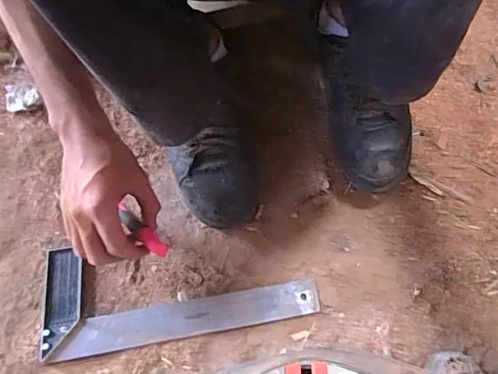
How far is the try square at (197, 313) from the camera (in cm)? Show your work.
Opposite edges: (45, 284), (321, 309)
True size ≈ 31.4 cm
Size in the image = √((321 − 45)² + (309 − 284)²) = 277 px
Focal length ≈ 440 px
Distance = focal length × true size / size in the image = 440 × 31.4 / 277 = 49.9 cm
